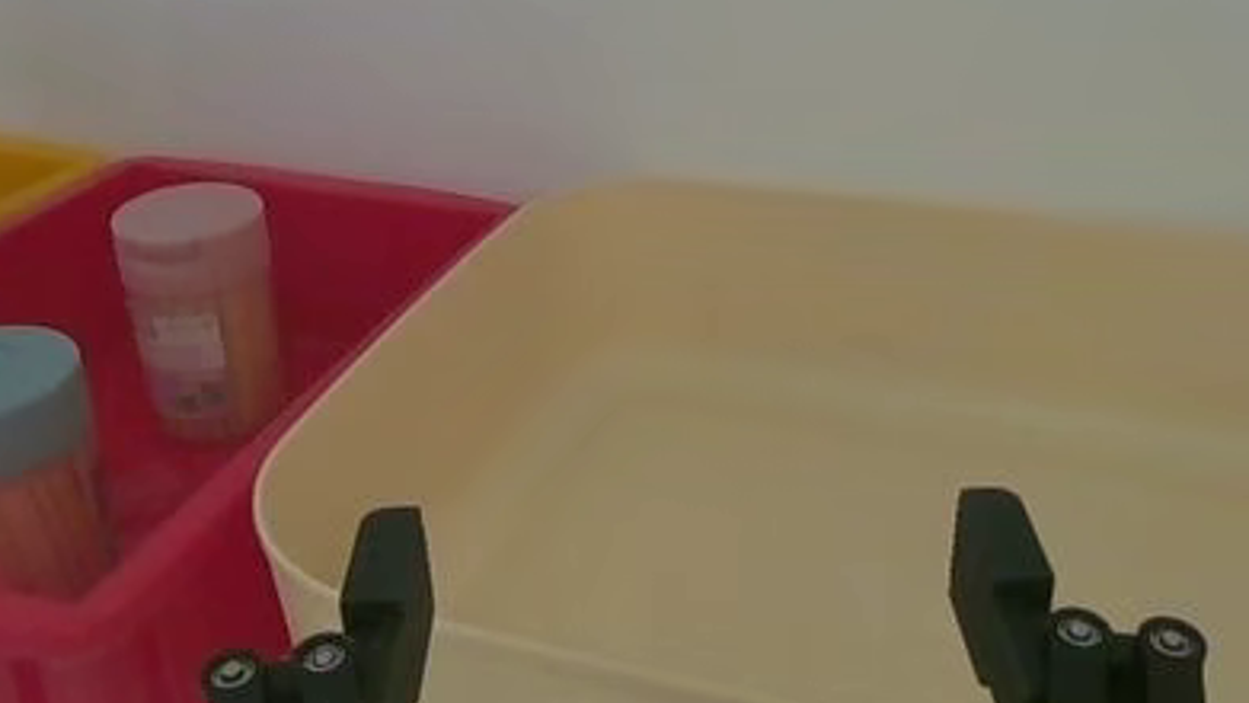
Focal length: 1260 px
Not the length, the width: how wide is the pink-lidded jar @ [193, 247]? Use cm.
4.5 cm

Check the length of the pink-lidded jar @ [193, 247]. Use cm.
8.9 cm

